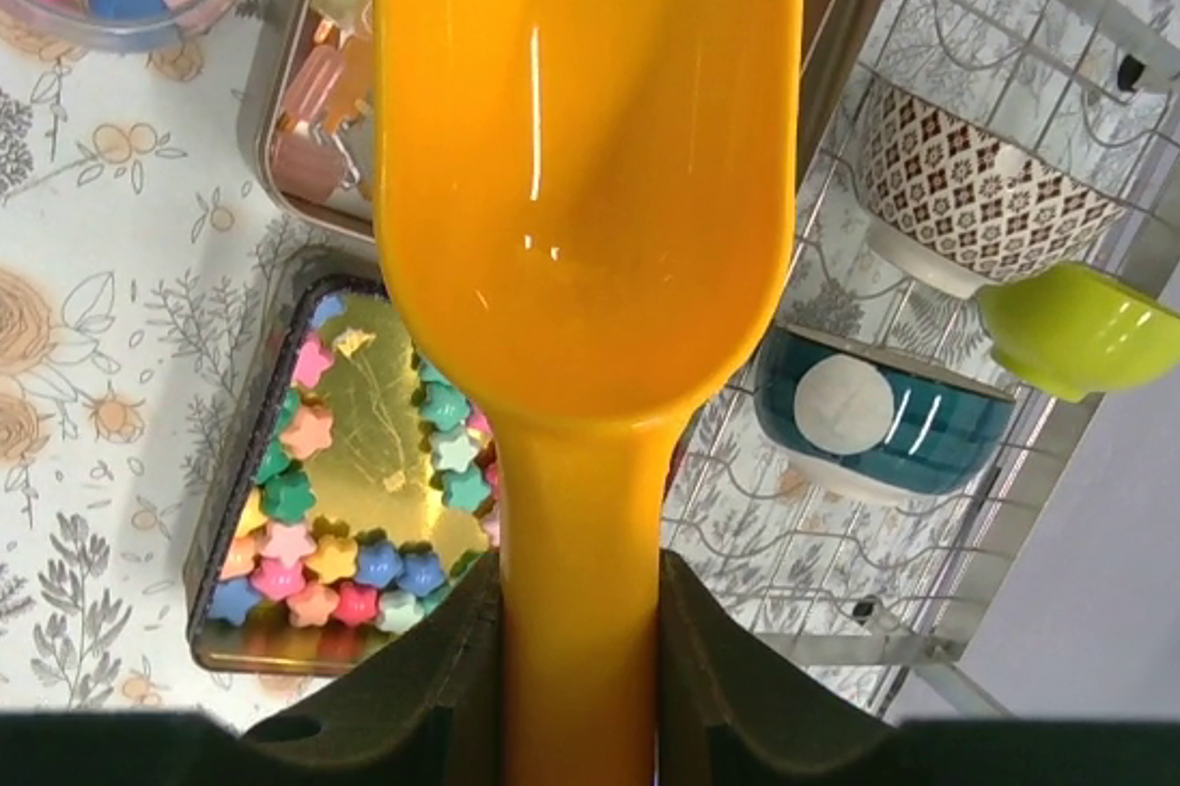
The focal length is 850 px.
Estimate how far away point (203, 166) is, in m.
0.307
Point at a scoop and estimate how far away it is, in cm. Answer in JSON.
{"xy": [586, 104], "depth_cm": 12.5}
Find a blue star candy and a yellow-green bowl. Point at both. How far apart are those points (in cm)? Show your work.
Blue star candy: pixel (233, 599), depth ≈ 36.7 cm
Yellow-green bowl: pixel (1071, 330), depth ≈ 39.7 cm
Gap in the image plane ≈ 40.2 cm
Depth gap = 39.7 − 36.7 = 3.0 cm
Straight-line distance = √(gap in the image plane² + depth gap²) = √(40.2² + 3.0²) = 40.3 cm
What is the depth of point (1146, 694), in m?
0.559
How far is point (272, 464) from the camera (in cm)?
34.8
